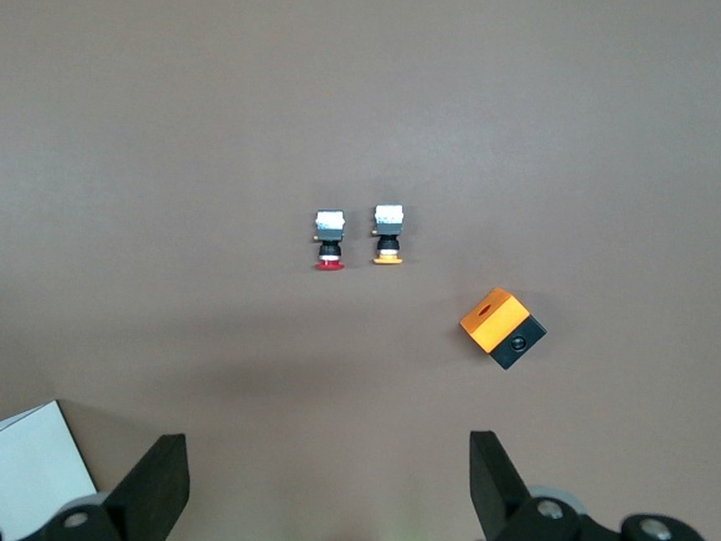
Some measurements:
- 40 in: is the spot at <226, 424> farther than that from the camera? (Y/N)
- N
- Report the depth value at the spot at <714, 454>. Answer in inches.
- 26.7 in from the camera.
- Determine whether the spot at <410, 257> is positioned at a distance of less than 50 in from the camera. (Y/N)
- Y
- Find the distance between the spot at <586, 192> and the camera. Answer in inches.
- I'd estimate 25.3 in.
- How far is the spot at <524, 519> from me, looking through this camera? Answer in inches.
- 4.1 in.
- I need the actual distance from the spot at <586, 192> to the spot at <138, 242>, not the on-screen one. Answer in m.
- About 0.617 m.
